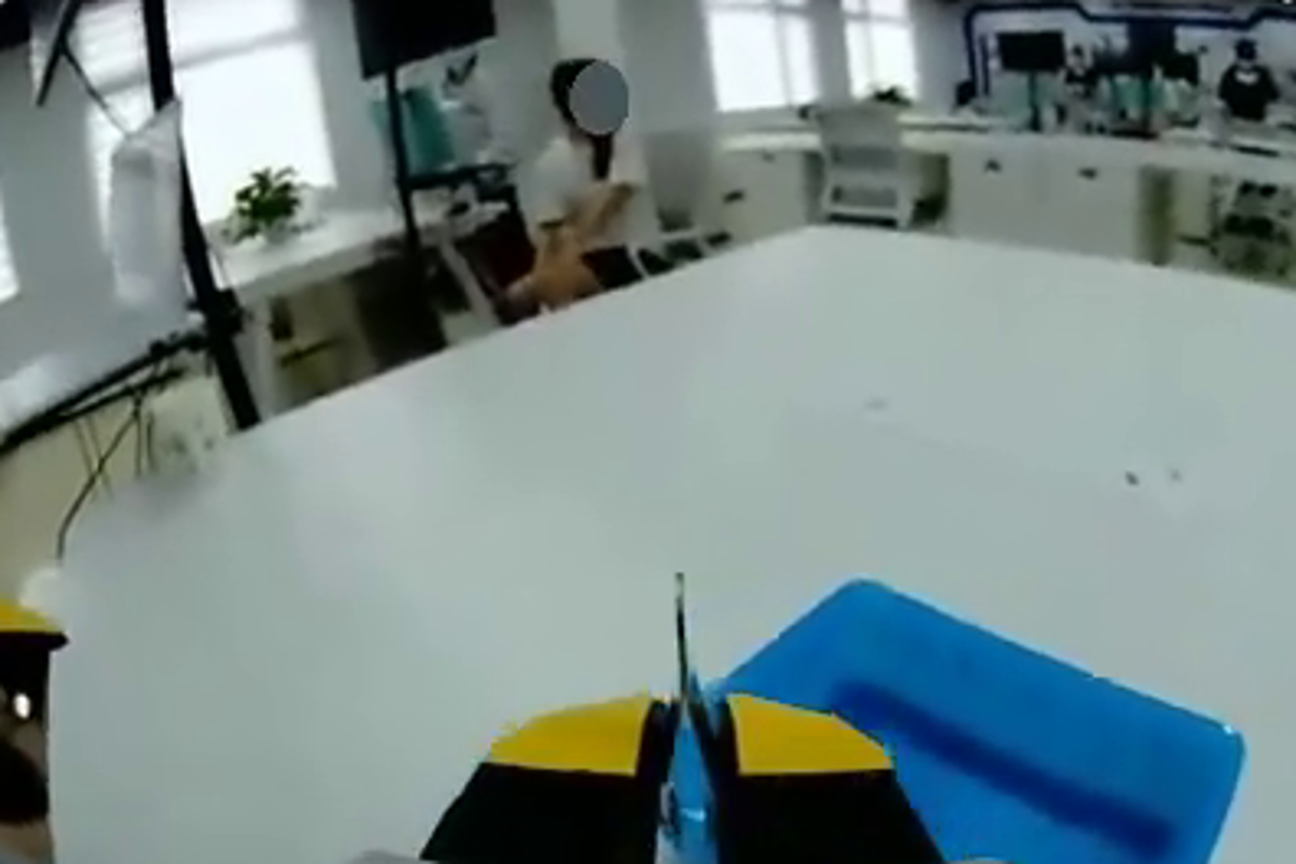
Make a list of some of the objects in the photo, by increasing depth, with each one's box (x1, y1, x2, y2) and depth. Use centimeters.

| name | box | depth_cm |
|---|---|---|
| white desk | [216, 196, 468, 419] | 207.3 |
| white cabinet | [949, 151, 1142, 259] | 229.4 |
| green potted plant | [232, 167, 301, 242] | 266.9 |
| white office chair | [815, 101, 920, 229] | 288.1 |
| white cabinet | [717, 151, 815, 242] | 335.2 |
| black monitor | [995, 29, 1067, 75] | 452.0 |

